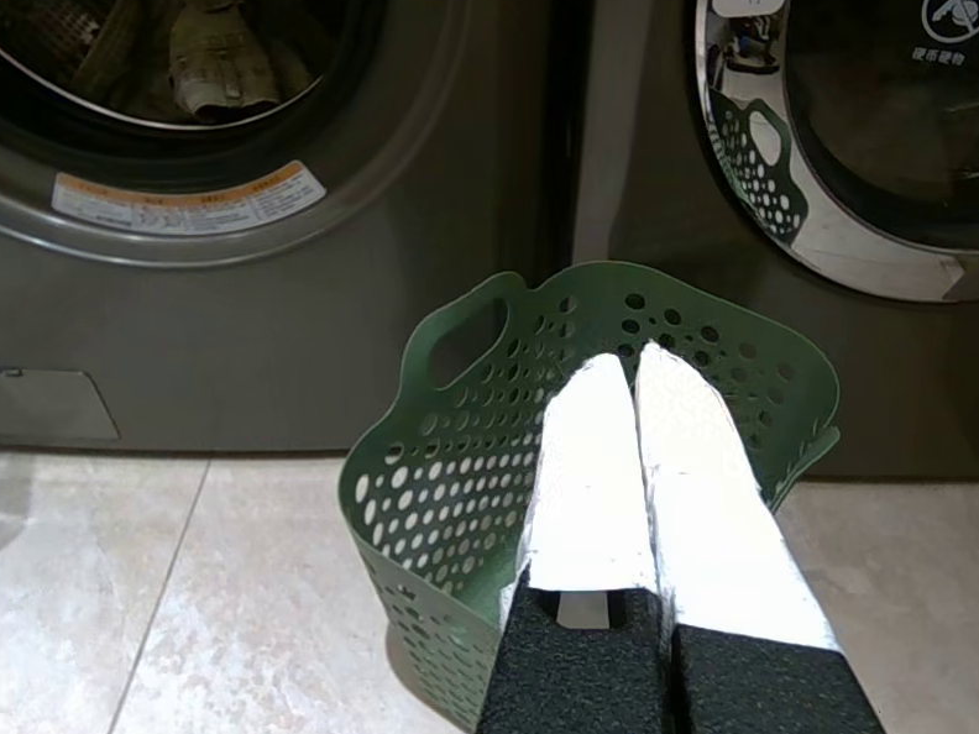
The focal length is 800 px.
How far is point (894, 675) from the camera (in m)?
0.819
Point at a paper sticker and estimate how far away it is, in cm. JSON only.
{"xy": [230, 210], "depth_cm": 71.1}
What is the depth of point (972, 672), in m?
0.828
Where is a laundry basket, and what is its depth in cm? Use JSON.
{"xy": [439, 470], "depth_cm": 68.6}
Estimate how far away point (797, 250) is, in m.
0.712
